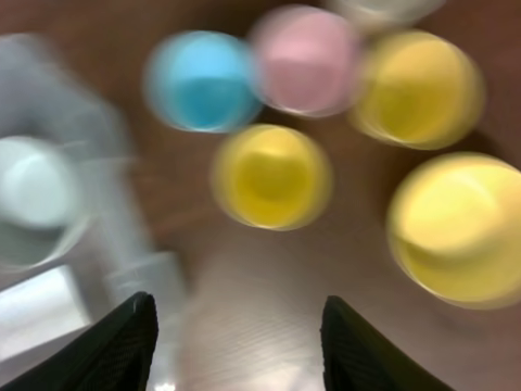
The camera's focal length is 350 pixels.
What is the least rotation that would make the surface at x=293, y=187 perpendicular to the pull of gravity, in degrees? 18
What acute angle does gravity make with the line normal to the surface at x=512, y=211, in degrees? 66
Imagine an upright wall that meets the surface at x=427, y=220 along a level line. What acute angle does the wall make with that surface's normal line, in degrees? 1
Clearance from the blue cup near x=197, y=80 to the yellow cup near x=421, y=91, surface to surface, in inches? 2.9
